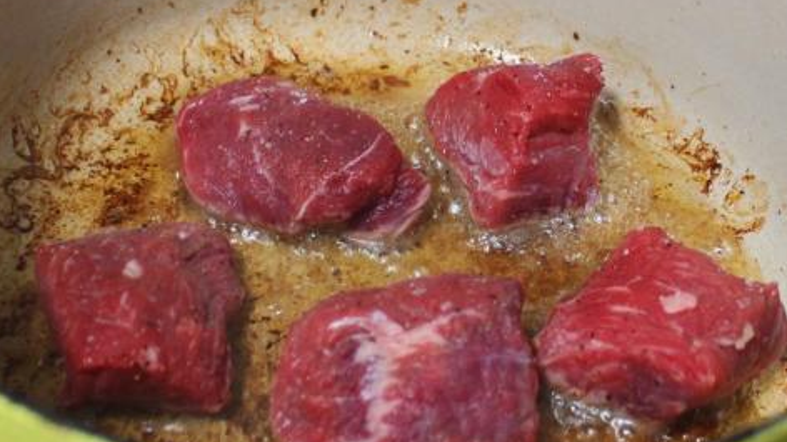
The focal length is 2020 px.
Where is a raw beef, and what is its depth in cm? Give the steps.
Location: (411, 384)
Edge pixels: (270, 394), (534, 377)
Apparent span = √((534 − 270)² + (394 − 377)²) = 265 px
Physical span ≈ 5.8 cm
Distance = focal length × physical span ÷ apparent span = 2020 × 5.8 ÷ 265 = 44.2 cm
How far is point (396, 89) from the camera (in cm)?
56.1
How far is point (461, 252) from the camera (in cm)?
51.6
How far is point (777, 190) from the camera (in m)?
0.521
